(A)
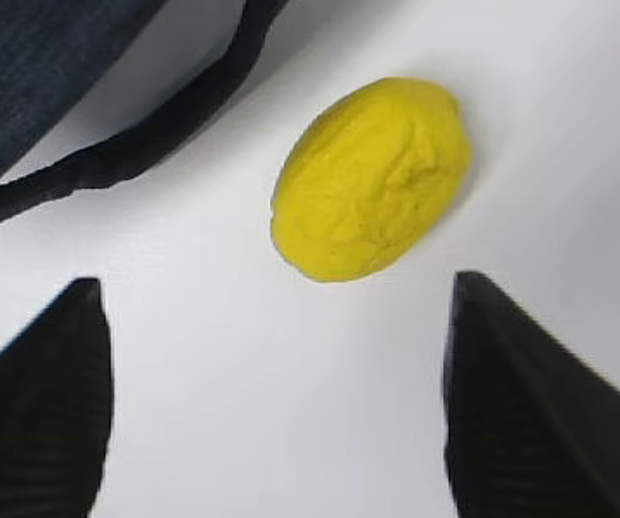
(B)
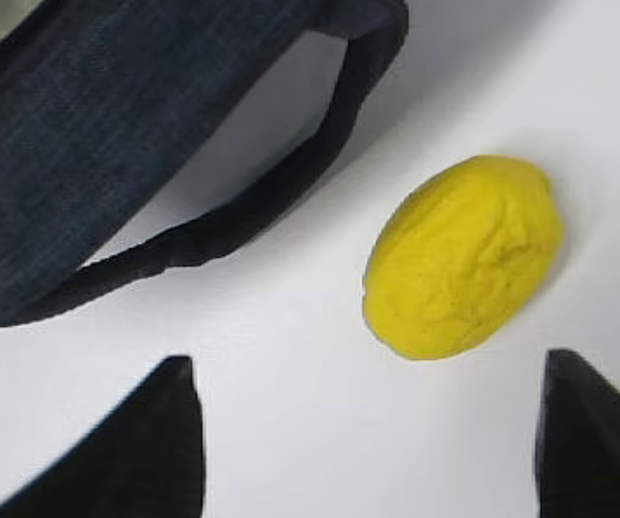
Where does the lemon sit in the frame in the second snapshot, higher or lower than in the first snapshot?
lower
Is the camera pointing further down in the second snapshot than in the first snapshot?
no
